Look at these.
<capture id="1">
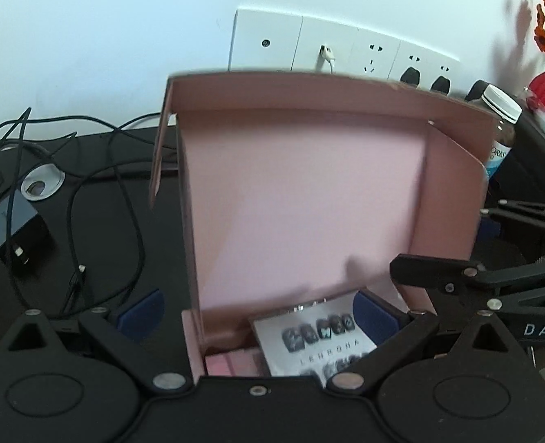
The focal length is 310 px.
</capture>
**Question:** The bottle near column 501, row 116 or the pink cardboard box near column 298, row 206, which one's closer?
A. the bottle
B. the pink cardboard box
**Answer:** B. the pink cardboard box

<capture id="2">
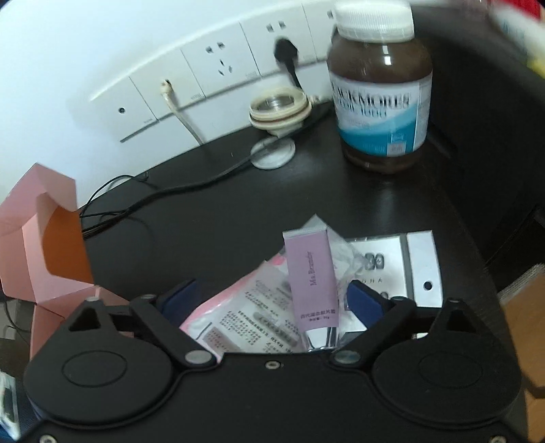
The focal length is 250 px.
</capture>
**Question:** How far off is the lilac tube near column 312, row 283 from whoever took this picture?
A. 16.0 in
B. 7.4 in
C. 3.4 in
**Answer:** B. 7.4 in

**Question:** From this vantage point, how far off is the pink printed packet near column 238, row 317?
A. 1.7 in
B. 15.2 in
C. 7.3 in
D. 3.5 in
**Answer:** C. 7.3 in

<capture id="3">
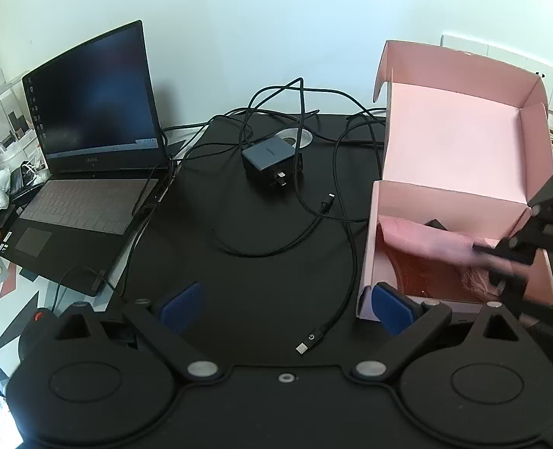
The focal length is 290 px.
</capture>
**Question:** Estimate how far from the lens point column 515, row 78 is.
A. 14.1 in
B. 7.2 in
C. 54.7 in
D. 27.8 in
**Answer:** B. 7.2 in

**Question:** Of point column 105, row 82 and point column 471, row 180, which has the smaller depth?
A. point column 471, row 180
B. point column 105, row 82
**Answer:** A. point column 471, row 180

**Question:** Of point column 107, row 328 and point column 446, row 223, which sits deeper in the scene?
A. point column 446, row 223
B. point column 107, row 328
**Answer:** A. point column 446, row 223

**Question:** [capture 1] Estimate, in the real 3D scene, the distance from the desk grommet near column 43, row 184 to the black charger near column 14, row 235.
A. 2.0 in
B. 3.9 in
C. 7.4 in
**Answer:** B. 3.9 in

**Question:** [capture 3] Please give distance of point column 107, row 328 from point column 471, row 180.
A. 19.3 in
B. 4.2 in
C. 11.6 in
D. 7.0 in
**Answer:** C. 11.6 in

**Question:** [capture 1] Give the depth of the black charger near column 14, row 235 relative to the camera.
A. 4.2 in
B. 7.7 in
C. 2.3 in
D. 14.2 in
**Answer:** B. 7.7 in

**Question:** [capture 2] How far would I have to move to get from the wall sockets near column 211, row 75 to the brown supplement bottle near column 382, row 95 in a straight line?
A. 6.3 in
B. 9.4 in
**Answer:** B. 9.4 in

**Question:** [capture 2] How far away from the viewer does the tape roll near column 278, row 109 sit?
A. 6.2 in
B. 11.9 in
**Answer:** B. 11.9 in

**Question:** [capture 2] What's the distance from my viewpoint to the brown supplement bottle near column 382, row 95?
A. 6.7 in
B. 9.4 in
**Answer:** A. 6.7 in

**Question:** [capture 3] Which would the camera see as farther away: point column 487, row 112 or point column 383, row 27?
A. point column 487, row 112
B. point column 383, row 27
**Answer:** B. point column 383, row 27

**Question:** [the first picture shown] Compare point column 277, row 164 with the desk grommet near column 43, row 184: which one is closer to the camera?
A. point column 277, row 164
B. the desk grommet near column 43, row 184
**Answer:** A. point column 277, row 164

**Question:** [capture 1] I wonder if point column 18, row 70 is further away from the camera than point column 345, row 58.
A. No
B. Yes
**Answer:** A. No

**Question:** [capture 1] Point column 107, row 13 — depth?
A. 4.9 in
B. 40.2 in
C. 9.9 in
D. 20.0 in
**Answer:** C. 9.9 in

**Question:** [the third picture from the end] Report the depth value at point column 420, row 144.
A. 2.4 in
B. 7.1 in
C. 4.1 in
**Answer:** B. 7.1 in

